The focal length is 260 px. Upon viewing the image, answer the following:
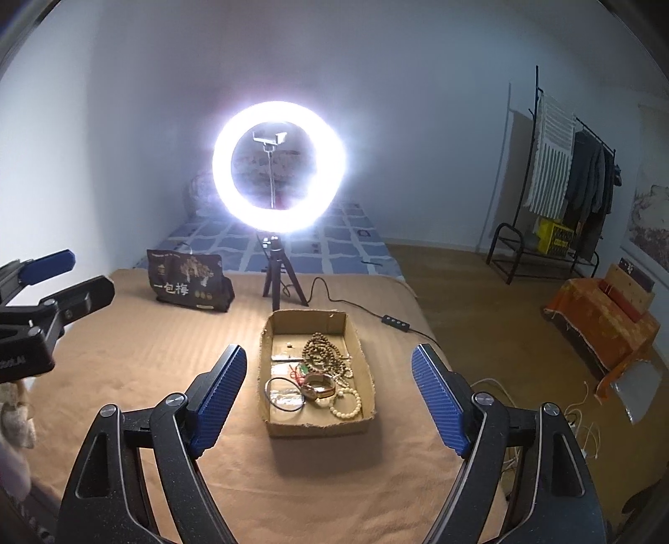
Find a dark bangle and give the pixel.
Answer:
(285,396)

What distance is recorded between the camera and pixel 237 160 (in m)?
0.466

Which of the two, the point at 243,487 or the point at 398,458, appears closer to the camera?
the point at 243,487

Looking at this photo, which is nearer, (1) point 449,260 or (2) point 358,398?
(2) point 358,398

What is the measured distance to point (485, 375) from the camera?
86.6 centimetres

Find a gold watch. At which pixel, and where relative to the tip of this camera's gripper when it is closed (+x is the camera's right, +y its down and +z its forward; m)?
(319, 387), offset (-0.019, 0.160, 0.305)

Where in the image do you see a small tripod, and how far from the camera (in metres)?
[278,283], 0.571 metres

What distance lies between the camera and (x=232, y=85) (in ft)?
4.114

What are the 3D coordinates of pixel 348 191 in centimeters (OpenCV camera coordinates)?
(13.8, -60.9, 173.5)

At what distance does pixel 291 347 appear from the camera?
514mm

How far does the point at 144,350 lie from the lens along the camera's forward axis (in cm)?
44.9

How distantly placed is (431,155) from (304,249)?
129.7cm

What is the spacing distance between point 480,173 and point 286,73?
1.609m

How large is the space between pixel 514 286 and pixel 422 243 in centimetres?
81.9

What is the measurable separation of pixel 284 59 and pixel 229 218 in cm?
113.1

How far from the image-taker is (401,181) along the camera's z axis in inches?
67.27

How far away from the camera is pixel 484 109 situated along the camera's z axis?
1.390m

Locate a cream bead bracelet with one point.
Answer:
(346, 404)

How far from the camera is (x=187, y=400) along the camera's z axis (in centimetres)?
7.4

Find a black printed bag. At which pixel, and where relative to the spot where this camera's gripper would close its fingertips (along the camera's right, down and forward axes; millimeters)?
[188,283], offset (-352, -25, 447)

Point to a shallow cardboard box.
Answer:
(318, 425)

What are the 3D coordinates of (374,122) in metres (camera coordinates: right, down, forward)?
(0.307, -1.044, 1.486)

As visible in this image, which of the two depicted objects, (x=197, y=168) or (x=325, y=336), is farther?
(x=197, y=168)
